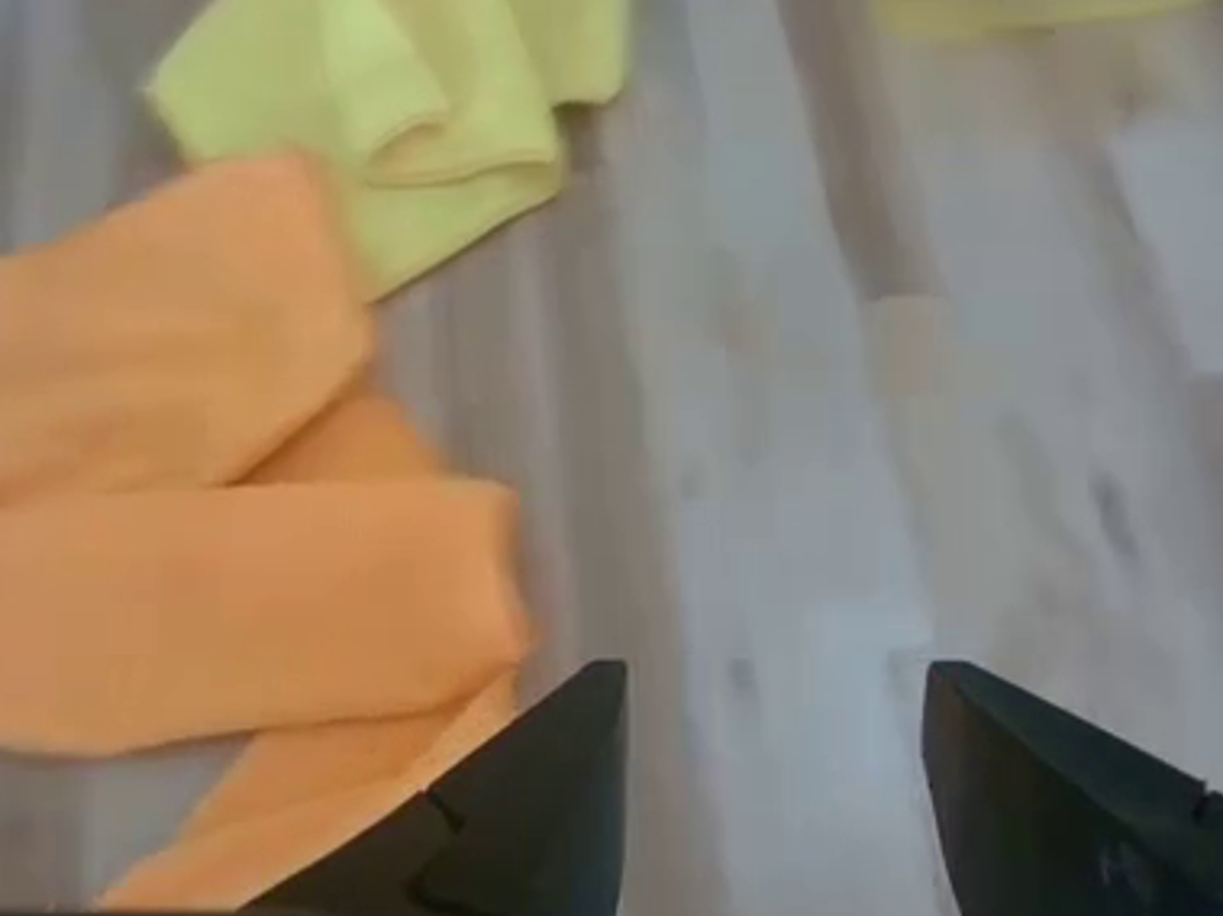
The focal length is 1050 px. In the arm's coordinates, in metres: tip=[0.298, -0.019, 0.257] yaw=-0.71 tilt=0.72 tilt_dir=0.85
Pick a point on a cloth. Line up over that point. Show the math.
Cloth: pixel (392, 46)
Going straight down, the gripper lands at: (704, 853)
Offset right in the picture ≈ -0.135 m
Offset up in the picture ≈ 0.334 m
Picture right, in the arm's axes = (cos(yaw), sin(yaw)) = (cos(-0.71), sin(-0.71)) = (0.758, -0.652)
Picture up, in the arm's axes = (-sin(yaw), cos(yaw)) = (0.652, 0.758)
Move = offset right * picture right + offset up * picture up = -0.135 * (0.758, -0.652) + 0.334 * (0.652, 0.758) = (0.115, 0.341) m
New position = tip + move = (0.298, -0.019) + (0.115, 0.341) = (0.413, 0.322) m
Length of the move = sqrt(0.115^2 + 0.341^2) = 0.360 m
Lined up before the move (within 0.02 m)? 0.360 >= 0.02, so no
